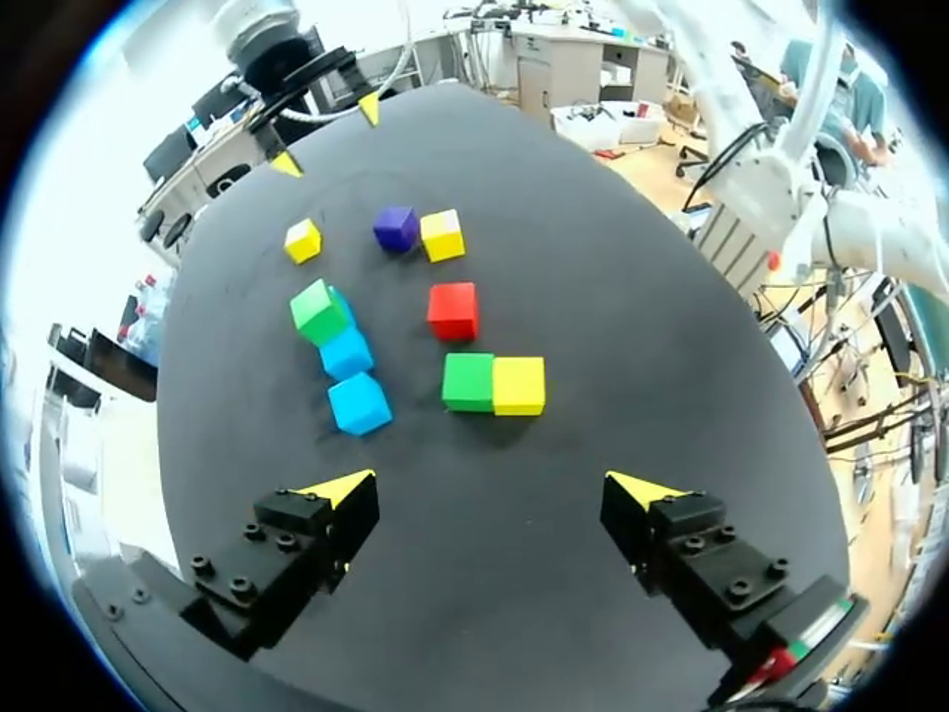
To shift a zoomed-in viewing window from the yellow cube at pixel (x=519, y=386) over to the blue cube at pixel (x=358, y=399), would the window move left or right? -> left
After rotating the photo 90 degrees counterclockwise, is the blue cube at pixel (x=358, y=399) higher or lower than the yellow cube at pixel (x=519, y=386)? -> lower
